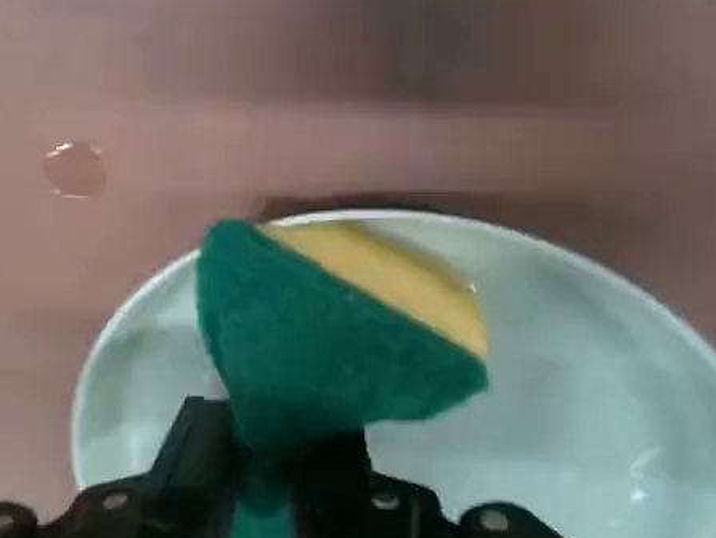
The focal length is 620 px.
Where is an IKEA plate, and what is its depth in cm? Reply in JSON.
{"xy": [630, 405], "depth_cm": 15.0}
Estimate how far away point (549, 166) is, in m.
0.14
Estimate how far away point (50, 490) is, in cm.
22.0
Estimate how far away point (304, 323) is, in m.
0.13
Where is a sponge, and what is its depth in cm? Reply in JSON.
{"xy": [323, 341], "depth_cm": 12.6}
